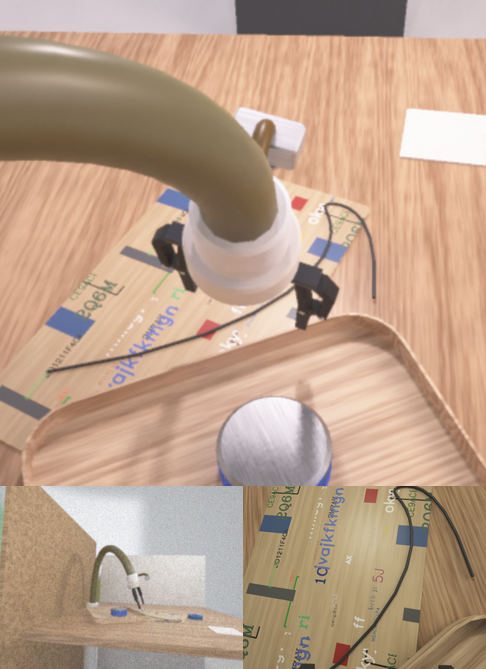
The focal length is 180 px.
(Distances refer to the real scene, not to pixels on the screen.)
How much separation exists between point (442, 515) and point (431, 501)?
0.072 ft

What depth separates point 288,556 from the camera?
0.713 feet

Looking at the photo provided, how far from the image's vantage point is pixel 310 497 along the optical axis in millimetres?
234

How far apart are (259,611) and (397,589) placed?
16.0 centimetres

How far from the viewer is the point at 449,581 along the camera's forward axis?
18.5 centimetres

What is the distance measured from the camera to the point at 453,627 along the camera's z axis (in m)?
0.15

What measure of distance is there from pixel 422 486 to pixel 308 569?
16.8 centimetres

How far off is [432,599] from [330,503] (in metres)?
0.17

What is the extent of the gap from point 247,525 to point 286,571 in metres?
0.10

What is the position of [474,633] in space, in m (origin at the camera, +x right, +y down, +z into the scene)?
(0.102, 0.052, 0.165)

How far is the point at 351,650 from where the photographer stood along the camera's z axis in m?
0.18

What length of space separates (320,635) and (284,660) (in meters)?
0.05

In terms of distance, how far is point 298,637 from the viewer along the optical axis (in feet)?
0.63

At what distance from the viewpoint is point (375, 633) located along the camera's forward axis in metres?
0.18

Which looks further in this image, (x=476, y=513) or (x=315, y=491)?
(x=315, y=491)

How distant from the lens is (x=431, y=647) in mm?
149

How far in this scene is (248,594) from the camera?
213mm

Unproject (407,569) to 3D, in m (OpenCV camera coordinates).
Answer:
(0.047, -0.008, 0.192)

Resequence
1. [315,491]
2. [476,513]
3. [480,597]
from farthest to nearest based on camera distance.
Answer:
[315,491]
[476,513]
[480,597]

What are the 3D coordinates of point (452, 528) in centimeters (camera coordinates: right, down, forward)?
(9.5, -5.4, 19.3)

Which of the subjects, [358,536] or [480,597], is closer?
[480,597]

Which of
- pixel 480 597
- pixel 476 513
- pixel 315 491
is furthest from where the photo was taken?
pixel 315 491
